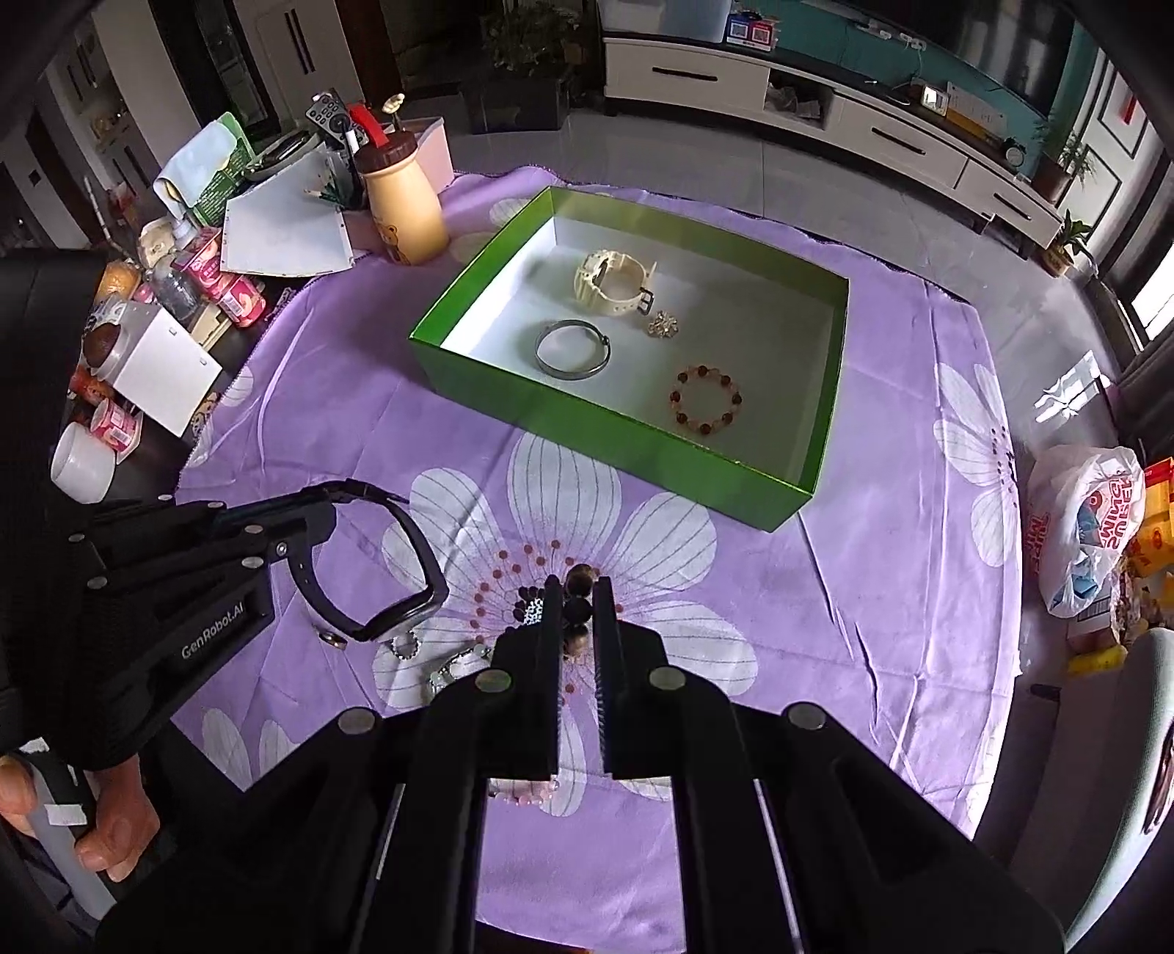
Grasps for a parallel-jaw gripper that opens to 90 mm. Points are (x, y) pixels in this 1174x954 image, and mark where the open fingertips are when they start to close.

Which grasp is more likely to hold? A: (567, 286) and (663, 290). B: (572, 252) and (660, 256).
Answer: A

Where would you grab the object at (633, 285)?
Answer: [[566, 288], [662, 291]]

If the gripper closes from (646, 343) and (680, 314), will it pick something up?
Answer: Yes

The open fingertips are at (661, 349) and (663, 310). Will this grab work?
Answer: No

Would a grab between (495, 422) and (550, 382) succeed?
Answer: Yes

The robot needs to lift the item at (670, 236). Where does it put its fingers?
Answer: [[618, 478], [641, 415]]

